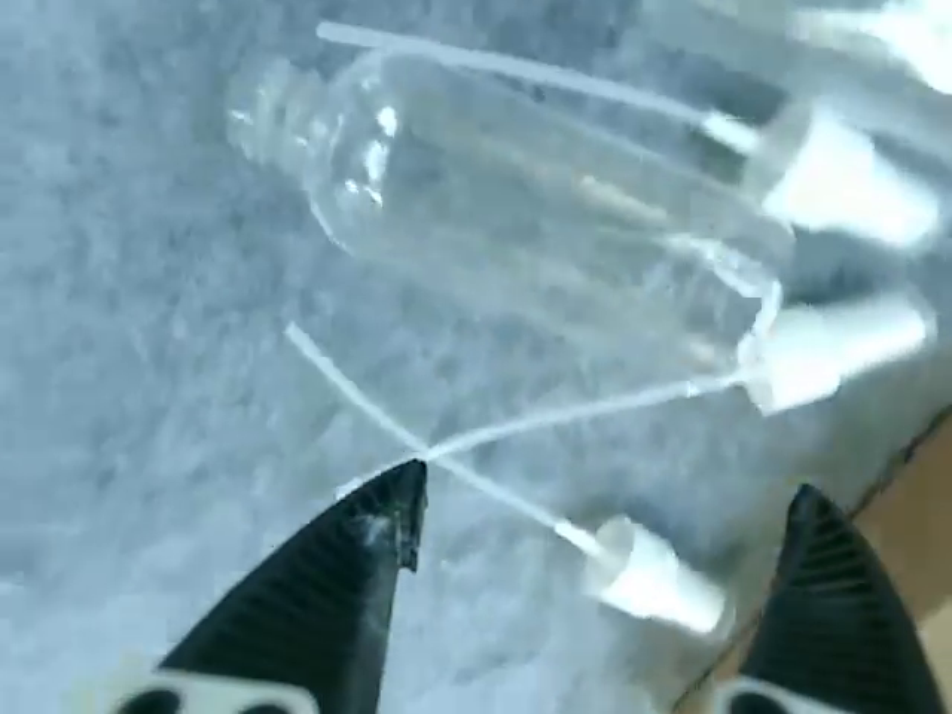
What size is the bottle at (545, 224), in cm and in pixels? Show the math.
Actual span: about 13.7 cm
Edges: (233, 82), (766, 324)
Span in pixels = sqrt((766 - 233)^2 + (324 - 82)^2) = 585 px
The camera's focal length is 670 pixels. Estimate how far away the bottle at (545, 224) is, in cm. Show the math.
Distance from the camera = focal length * actual span / span in pixels = 670 * 13.7 / 585 = 15.7 cm
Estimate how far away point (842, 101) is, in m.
0.152
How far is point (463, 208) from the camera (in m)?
0.160
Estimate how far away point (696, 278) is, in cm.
16.8
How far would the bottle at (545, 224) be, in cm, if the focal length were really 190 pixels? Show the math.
Distance from the camera = focal length * actual span / span in pixels = 190 * 13.7 / 585 = 4.4 cm
